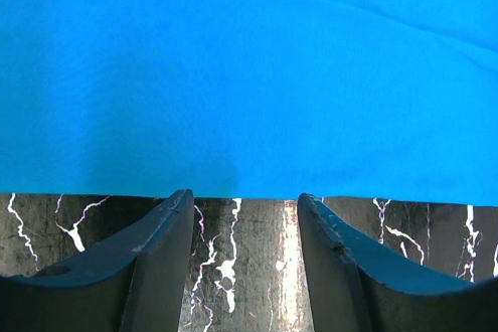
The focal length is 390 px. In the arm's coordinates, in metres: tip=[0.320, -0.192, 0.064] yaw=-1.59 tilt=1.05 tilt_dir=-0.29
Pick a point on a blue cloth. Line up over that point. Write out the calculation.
Blue cloth: at (260, 53)
Spot straight below the gripper: (201, 205)
Error right in the image ~ 0.028 m
Error up in the image ~ 0.083 m
Image right, in the arm's axes = (cos(yaw), sin(yaw)) = (cos(-1.59), sin(-1.59)) = (-0.019, -1.000)
Image up, in the arm's axes = (-sin(yaw), cos(yaw)) = (1.000, -0.019)
Move = error right * image right + error up * image up = 0.028 * (-0.019, -1.000) + 0.083 * (1.000, -0.019) = (0.082, -0.030) m
Target = tip + move = (0.320, -0.192) + (0.082, -0.030) = (0.402, -0.222) m
Distance to move = sqrt(0.082**2 + (-0.030)**2) = 0.087 m
Lined up before moving (within 0.02 m)? 0.087 >= 0.02, so no
